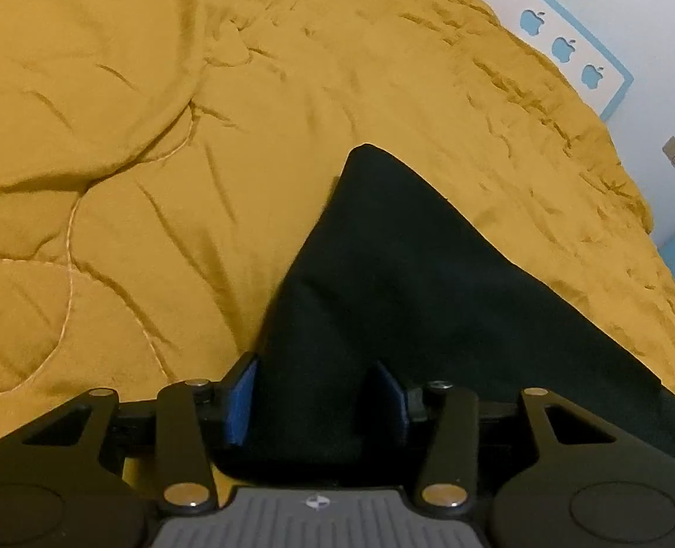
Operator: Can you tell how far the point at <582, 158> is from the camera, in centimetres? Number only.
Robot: 105.8
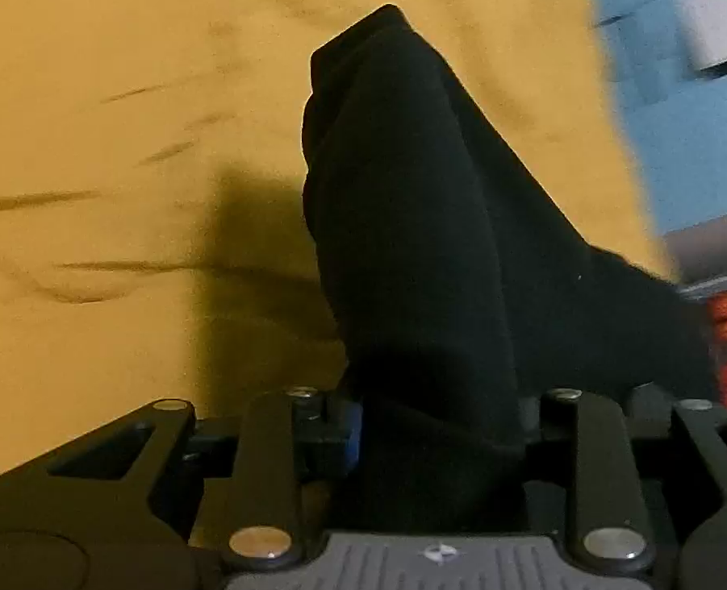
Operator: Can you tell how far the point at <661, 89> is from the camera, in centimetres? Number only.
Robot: 161.8
